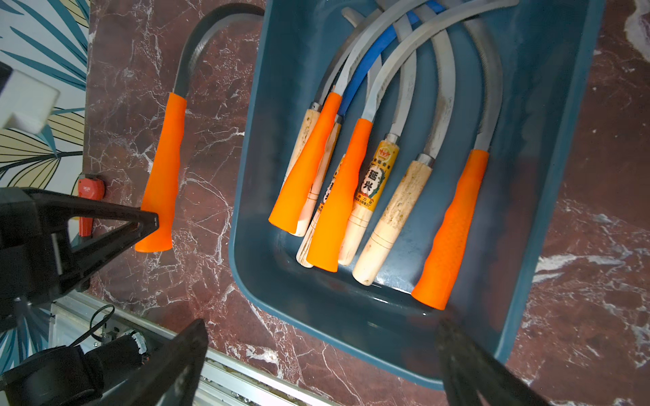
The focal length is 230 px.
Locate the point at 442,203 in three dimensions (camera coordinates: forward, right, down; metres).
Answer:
(0.229, 0.125, 0.003)

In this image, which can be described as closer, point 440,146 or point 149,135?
point 440,146

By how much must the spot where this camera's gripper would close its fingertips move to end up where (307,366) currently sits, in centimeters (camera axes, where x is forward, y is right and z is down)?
(19.3, -1.5, 14.6)

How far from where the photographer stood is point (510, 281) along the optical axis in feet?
0.524

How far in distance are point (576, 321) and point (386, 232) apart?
0.560 feet

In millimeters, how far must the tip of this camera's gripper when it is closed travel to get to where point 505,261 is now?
162

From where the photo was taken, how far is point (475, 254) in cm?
21.1

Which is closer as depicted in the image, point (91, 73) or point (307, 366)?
point (307, 366)

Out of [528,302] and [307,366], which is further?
[307,366]

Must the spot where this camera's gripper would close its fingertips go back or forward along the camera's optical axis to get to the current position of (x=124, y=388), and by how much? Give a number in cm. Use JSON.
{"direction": "back", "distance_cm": 3.4}

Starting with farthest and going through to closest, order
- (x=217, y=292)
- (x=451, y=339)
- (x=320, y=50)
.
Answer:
(x=217, y=292), (x=320, y=50), (x=451, y=339)

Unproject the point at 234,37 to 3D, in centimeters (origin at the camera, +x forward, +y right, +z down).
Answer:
(33.2, -12.3, -22.0)

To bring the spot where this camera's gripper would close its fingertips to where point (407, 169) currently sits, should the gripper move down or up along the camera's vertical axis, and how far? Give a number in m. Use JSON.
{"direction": "up", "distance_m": 0.079}

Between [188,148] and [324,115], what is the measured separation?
24.9 cm

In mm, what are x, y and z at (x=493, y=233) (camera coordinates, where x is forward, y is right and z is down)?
(200, 153, 28)

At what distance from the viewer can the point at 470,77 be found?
0.221 meters

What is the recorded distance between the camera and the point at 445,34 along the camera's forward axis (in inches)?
8.77

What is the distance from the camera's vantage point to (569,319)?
198 mm

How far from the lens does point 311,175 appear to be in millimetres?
237

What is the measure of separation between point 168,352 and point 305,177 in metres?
0.179

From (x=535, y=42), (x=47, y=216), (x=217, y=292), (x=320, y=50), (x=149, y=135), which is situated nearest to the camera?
(x=47, y=216)

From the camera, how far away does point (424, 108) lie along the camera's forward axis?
23.6 cm

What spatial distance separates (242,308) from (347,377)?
0.528ft

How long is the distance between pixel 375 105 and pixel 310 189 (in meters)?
0.103

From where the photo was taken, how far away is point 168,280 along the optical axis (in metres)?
0.383

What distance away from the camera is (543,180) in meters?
0.149

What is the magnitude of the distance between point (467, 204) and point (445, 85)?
109 mm
